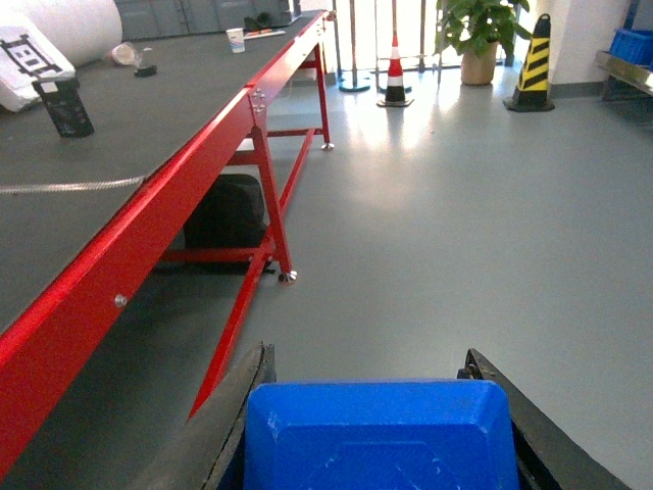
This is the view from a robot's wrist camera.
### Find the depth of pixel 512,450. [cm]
about 6.5 cm

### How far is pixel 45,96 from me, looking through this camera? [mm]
about 932 mm

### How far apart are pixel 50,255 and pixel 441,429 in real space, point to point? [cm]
about 66.8 cm

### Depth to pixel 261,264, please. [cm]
about 166.6 cm

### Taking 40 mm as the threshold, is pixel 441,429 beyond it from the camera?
yes

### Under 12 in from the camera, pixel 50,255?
no

